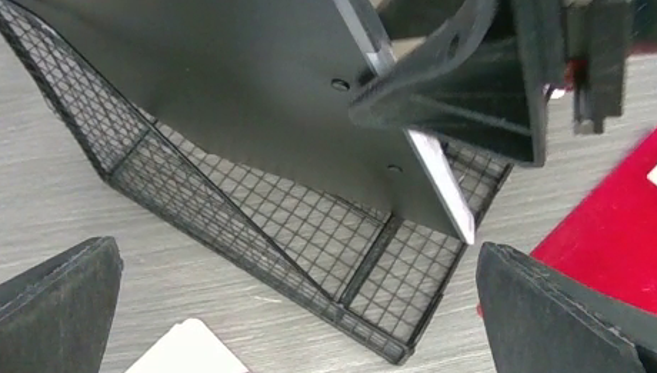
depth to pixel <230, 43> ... 274 millimeters.
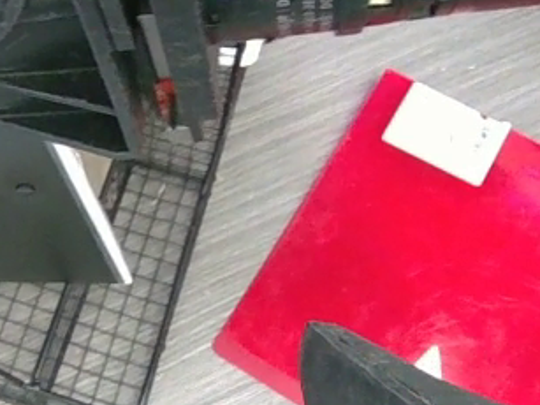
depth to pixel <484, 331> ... 520 millimeters.
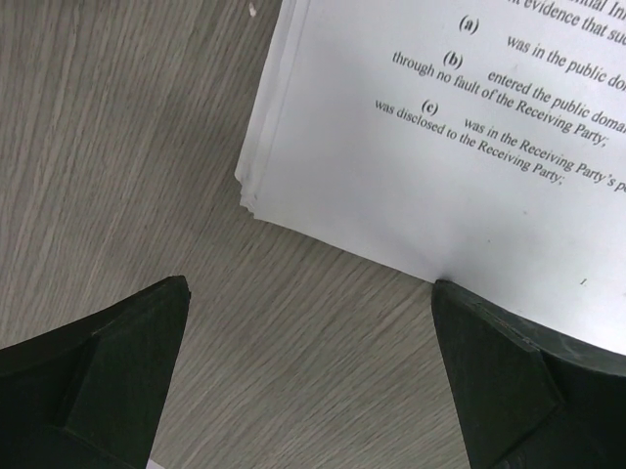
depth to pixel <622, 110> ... 109 millimeters.
